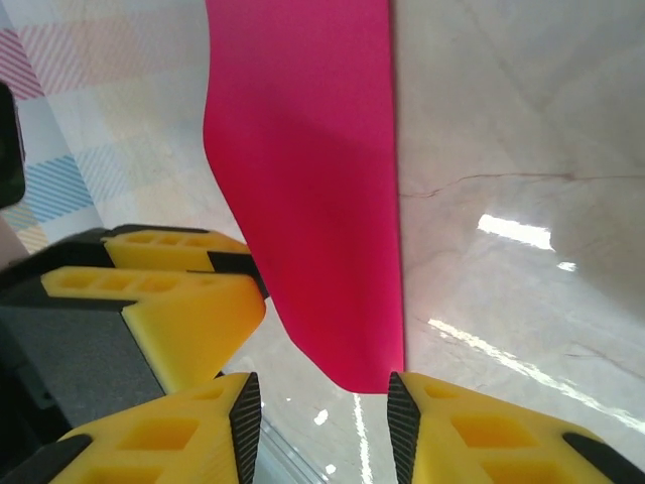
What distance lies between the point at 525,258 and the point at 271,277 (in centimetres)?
8.5

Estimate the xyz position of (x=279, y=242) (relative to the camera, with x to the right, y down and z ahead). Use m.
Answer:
(-0.015, 0.000, 0.154)

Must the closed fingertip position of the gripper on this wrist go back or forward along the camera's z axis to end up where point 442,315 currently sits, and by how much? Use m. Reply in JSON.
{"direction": "forward", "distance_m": 0.041}

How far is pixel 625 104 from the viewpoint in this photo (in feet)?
0.240

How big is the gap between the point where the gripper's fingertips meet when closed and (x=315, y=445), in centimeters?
23.6

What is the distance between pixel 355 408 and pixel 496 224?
0.497 feet

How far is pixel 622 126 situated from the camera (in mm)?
75

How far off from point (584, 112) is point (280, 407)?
0.305 meters

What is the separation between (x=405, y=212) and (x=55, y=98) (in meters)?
0.516

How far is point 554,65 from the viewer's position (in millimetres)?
79

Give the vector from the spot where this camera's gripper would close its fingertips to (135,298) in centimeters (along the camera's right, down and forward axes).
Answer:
(-5.1, -2.0, 1.5)

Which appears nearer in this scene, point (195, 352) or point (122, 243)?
point (195, 352)

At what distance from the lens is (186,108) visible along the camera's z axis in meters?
0.214

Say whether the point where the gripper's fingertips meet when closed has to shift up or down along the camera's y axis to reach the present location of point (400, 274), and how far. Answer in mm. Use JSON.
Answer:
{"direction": "up", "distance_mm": 24}

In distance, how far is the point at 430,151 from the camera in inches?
4.31

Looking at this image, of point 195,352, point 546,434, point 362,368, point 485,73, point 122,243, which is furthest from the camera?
point 362,368

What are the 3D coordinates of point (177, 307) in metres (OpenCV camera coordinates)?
(-0.038, 0.018, 0.109)

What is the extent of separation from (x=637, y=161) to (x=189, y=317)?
11.0cm

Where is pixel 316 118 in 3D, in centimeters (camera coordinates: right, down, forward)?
(0.0, -4.3, 13.5)

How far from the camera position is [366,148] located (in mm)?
125

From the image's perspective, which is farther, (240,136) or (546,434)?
(240,136)

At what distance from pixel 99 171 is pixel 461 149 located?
473 mm

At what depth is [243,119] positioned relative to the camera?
16.2cm

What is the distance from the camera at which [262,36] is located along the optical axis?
0.141 metres

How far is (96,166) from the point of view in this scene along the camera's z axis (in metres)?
0.467

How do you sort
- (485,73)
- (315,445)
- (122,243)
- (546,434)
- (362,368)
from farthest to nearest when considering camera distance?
(315,445)
(362,368)
(122,243)
(485,73)
(546,434)

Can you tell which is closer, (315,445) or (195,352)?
(195,352)
